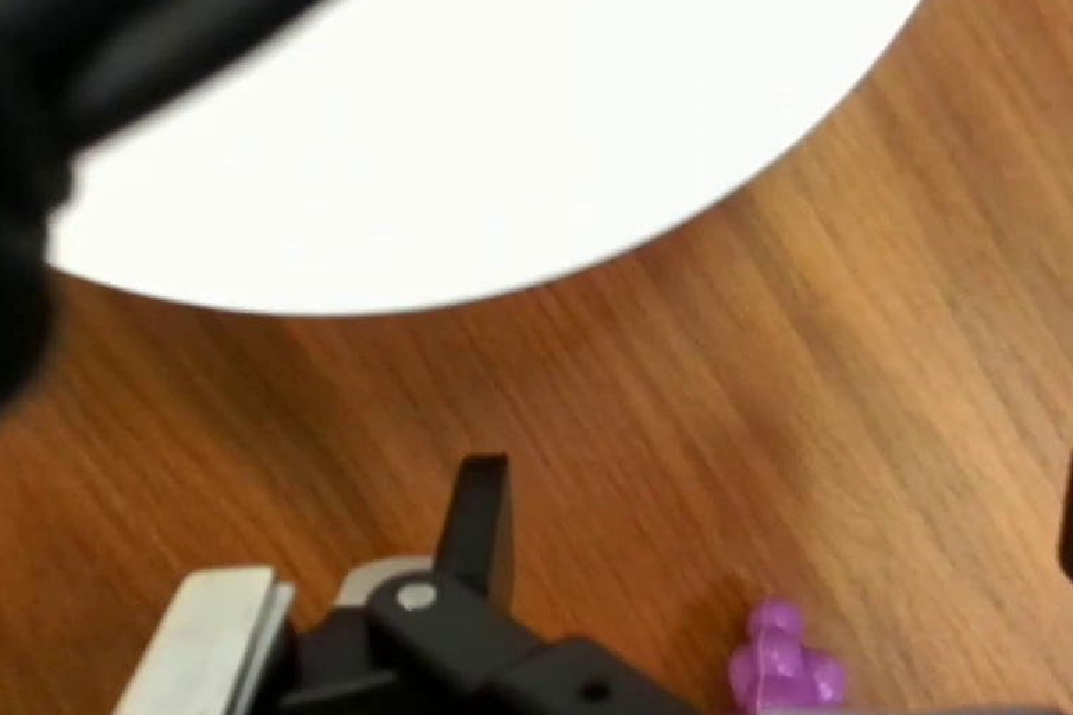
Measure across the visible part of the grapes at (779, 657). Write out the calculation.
Real span: about 1.9 cm
Edges: (729, 663), (825, 653)
Apparent span = sqrt((825 - 729)^2 + (663 - 653)^2) = 97 px
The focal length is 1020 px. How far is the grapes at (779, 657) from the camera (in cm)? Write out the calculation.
Distance = focal length * real span / apparent span = 1020 * 1.9 / 97 = 20.0 cm
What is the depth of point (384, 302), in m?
0.147
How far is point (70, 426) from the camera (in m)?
0.208
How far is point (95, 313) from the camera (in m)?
0.209
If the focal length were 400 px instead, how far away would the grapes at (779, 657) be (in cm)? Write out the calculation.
Distance = focal length * real span / apparent span = 400 * 1.9 / 97 = 7.8 cm
